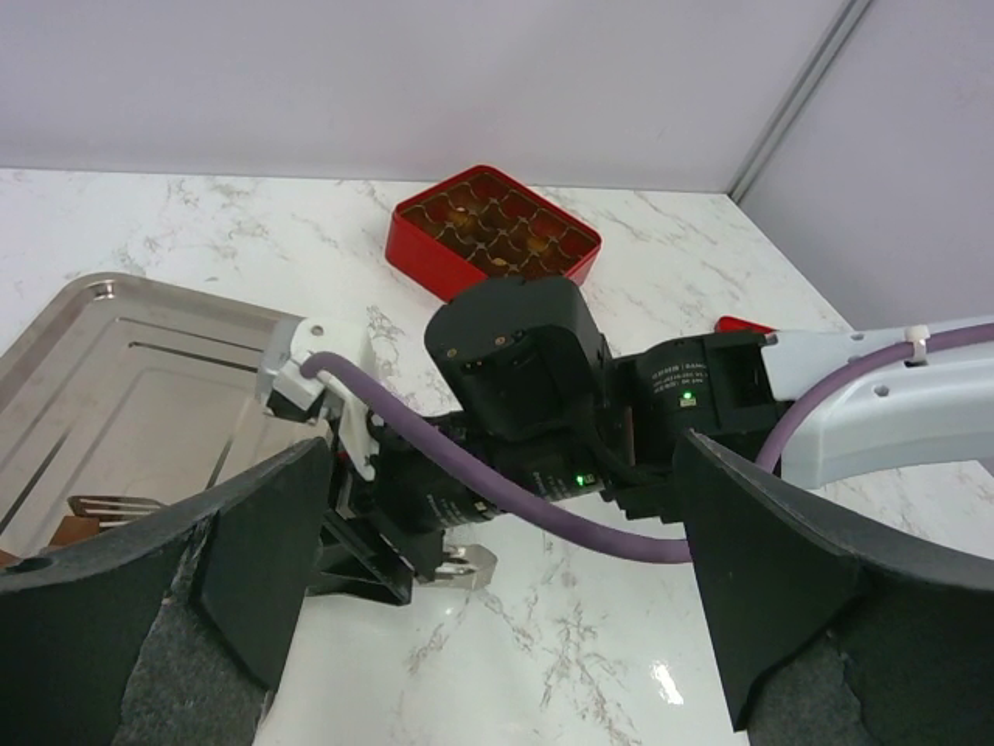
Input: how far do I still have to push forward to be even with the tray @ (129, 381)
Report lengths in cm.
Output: 21.9 centimeters
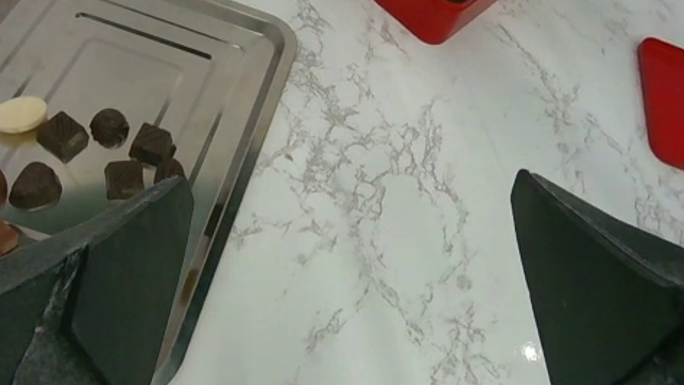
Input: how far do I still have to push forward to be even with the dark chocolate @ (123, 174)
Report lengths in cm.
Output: 15.3 centimeters
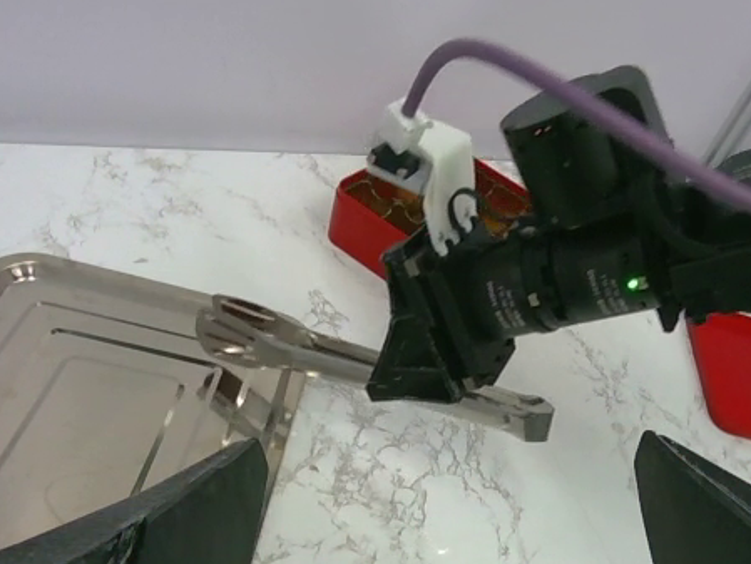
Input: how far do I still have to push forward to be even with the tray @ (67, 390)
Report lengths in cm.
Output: 20.7 centimeters
